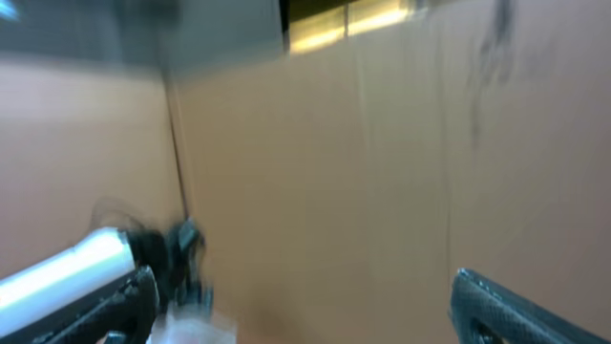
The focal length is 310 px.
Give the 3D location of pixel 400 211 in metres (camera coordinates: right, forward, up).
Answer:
(0.187, 0.592, -0.078)

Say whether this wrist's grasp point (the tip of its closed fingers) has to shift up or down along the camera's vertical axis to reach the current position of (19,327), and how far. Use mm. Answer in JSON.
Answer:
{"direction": "down", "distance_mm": 148}

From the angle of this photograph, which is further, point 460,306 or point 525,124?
point 525,124

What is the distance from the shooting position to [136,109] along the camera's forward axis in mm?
879

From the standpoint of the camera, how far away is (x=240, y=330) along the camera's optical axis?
910 mm

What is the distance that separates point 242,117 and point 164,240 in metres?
0.361

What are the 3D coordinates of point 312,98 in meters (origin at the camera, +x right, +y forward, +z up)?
(0.021, 0.651, 0.151)

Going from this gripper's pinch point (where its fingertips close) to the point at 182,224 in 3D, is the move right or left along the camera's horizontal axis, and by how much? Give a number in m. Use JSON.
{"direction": "left", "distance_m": 0.234}

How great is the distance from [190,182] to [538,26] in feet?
2.942

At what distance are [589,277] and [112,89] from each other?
1079mm

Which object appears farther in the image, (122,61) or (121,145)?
(122,61)

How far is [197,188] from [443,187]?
70.3 cm

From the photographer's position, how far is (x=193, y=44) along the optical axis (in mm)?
1966

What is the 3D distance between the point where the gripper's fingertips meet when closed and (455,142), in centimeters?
49.8

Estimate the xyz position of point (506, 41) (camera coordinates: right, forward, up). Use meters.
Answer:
(0.298, 0.449, 0.189)

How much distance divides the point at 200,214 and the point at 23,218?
1.362 feet

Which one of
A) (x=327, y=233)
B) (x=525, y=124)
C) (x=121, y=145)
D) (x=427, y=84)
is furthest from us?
(x=121, y=145)

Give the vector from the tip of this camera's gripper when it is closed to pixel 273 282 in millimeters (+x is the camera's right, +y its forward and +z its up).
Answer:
(-79, 745, -268)

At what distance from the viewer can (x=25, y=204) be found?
701 mm

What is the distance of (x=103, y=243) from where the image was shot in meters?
0.457

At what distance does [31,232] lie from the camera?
28.00 inches

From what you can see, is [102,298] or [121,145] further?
[121,145]

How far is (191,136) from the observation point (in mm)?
910

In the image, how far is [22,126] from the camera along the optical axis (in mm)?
692

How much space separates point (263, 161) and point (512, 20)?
54.7cm

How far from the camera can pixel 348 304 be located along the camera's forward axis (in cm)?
70.9

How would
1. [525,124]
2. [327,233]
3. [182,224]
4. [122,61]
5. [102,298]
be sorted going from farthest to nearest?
[122,61] → [327,233] → [182,224] → [525,124] → [102,298]
